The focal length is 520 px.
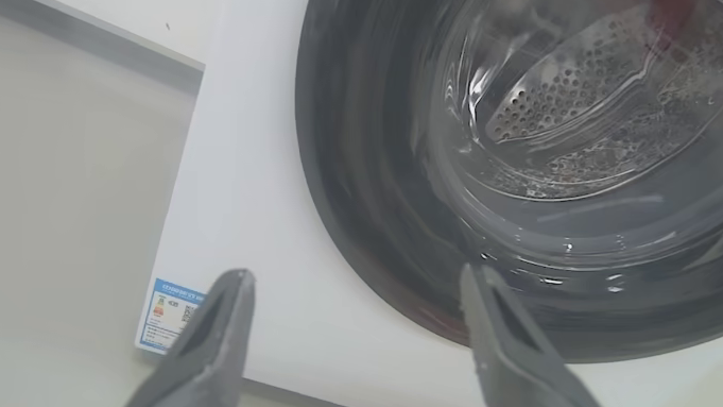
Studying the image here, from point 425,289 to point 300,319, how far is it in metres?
0.157

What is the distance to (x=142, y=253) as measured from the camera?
2.442ft

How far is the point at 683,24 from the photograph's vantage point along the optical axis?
385mm

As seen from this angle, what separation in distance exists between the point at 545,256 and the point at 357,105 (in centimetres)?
21.9

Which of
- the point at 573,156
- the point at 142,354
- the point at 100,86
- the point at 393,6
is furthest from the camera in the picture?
the point at 100,86

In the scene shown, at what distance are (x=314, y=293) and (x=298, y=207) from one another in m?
0.107

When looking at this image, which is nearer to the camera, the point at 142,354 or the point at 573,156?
the point at 573,156

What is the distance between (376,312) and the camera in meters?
0.538

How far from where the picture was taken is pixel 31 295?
0.618m

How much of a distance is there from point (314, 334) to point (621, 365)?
34.7 cm

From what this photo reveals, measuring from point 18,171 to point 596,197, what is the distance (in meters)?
0.791

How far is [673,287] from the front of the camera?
0.430 m

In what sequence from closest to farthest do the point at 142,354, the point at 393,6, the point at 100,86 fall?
1. the point at 393,6
2. the point at 142,354
3. the point at 100,86

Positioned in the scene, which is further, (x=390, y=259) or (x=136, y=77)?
(x=136, y=77)

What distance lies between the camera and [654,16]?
38.3cm

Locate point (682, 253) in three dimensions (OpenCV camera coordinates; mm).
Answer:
(272, 43, 432)

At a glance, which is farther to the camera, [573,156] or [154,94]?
[154,94]

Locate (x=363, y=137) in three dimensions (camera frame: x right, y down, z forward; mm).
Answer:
(2, -49, 398)

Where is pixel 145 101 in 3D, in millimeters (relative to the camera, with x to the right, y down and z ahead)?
(-442, -207, 1086)

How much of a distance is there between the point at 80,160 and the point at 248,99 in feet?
1.889

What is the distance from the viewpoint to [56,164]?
2.710 ft

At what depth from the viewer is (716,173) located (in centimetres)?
42.8

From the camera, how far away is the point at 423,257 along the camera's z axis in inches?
17.59
